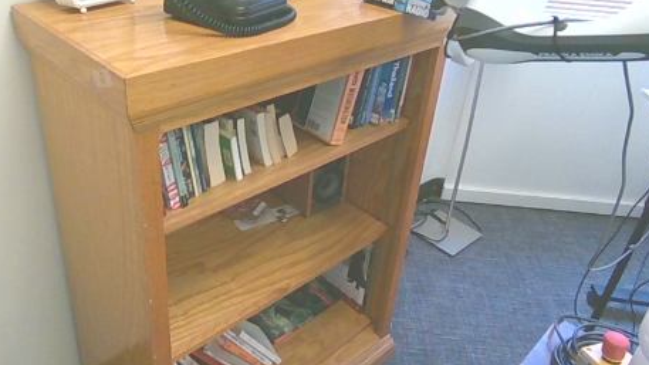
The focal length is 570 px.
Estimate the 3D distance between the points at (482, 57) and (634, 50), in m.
0.173
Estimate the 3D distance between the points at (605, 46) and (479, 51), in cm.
14.7
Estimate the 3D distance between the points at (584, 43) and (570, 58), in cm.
4.6
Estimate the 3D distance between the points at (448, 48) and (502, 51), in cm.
17.7
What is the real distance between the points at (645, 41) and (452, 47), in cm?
31.7
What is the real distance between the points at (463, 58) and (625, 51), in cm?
29.7
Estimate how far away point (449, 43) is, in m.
0.900
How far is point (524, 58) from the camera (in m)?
0.733
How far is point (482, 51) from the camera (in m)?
0.744
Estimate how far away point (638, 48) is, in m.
0.624
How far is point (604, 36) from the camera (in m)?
0.641
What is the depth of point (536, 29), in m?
0.697
